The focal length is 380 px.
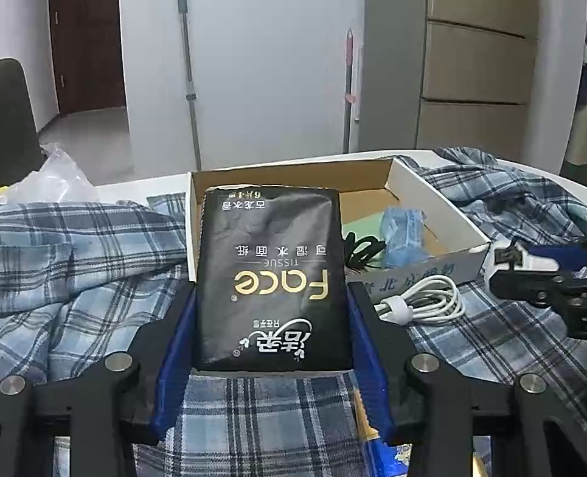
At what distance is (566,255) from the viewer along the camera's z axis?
0.200 m

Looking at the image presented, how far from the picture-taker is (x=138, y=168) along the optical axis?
1396mm

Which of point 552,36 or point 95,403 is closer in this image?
point 95,403

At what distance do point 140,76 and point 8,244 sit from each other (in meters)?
1.195

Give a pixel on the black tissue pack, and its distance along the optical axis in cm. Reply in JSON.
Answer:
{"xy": [270, 277], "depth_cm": 11.3}

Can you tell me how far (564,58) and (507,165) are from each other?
120.0 cm

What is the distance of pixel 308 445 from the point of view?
0.612ft

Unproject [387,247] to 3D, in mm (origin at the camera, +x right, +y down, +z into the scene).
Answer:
(78, 8, 305)

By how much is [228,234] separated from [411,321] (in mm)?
191

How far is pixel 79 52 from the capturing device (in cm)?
304.7

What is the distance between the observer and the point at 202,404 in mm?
205

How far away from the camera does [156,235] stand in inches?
12.71

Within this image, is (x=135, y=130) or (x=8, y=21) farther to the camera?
(x=8, y=21)

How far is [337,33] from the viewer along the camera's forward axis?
1313 mm

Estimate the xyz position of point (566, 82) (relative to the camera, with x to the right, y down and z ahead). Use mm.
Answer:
(1243, -645, 1237)

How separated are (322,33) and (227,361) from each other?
57.50 inches

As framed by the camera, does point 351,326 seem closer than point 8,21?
Yes

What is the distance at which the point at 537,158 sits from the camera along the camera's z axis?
1.425 meters
